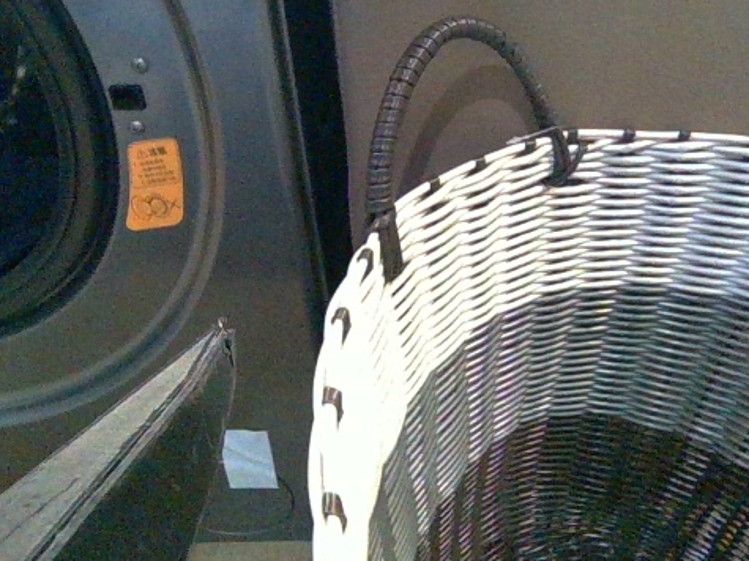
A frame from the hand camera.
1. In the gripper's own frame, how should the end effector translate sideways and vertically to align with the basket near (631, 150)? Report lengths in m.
Shift 0.116 m to the right and 0.096 m down.
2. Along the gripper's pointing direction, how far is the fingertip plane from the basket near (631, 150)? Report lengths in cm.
Roughly 26.7 cm.
